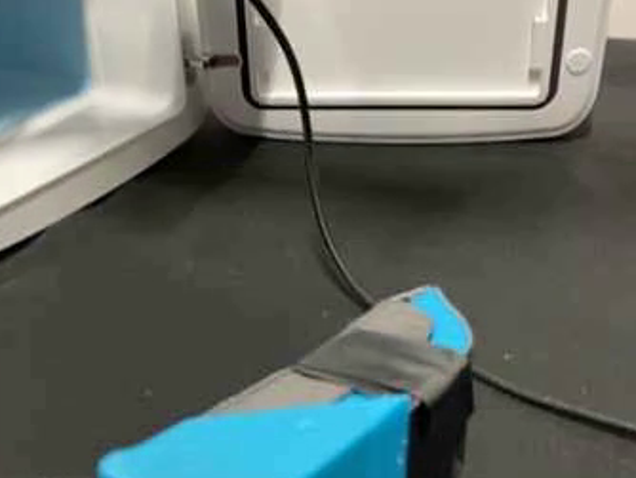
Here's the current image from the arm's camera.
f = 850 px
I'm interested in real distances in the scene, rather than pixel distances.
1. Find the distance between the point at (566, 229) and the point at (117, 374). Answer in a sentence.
They're about 24.8 centimeters apart.
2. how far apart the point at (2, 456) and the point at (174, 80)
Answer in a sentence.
They're about 32.3 centimeters apart.
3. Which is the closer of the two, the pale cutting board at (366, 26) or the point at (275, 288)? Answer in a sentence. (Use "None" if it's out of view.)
None
